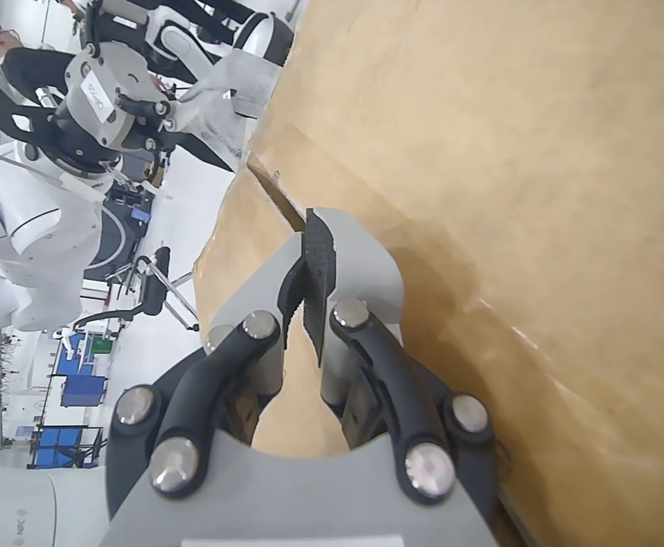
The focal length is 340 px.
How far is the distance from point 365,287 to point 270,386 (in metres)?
0.04

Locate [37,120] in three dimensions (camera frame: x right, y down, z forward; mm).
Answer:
(-223, -114, 224)

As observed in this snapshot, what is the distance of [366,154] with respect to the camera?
5.67 inches

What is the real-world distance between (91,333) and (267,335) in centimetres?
535.6

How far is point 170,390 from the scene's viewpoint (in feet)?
0.25

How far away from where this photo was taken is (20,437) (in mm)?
4399

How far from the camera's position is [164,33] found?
1.63 m

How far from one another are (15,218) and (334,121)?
30.3 cm

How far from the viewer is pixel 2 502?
36.4cm

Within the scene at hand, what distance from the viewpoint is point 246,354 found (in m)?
0.08

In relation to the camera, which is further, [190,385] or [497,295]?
[497,295]

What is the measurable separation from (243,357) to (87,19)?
0.899ft

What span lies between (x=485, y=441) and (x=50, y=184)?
0.34 meters

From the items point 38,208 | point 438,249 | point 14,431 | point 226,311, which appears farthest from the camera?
point 14,431

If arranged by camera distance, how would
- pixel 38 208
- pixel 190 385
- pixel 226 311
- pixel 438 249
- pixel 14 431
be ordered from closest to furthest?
pixel 190 385 → pixel 226 311 → pixel 438 249 → pixel 38 208 → pixel 14 431

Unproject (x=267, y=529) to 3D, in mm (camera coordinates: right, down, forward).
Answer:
(-10, 38, 53)

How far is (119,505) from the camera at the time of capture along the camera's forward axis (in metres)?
0.06

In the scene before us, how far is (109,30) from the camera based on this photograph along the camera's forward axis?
0.21 m

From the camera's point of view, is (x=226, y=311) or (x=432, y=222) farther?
(x=432, y=222)

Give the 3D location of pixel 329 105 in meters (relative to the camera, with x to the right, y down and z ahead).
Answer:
(-0.002, -0.086, 0.165)

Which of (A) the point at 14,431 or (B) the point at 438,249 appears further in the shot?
(A) the point at 14,431

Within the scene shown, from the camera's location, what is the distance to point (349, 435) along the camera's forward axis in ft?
0.30

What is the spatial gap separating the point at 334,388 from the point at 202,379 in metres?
0.04
